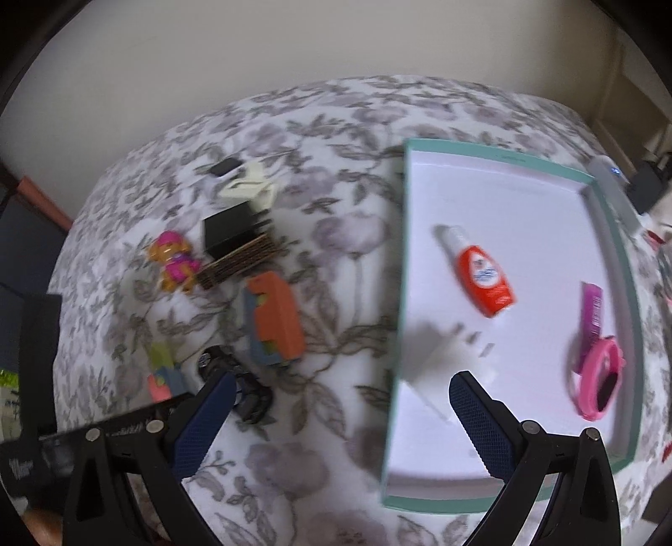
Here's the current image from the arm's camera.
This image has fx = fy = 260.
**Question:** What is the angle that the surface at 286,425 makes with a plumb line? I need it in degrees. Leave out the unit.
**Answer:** 90

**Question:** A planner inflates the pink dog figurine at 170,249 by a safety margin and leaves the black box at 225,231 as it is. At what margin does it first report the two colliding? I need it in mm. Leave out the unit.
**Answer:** 21

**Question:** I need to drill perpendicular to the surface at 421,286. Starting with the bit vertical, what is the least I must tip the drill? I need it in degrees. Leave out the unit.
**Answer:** 1

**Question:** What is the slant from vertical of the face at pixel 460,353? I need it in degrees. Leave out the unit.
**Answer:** 88

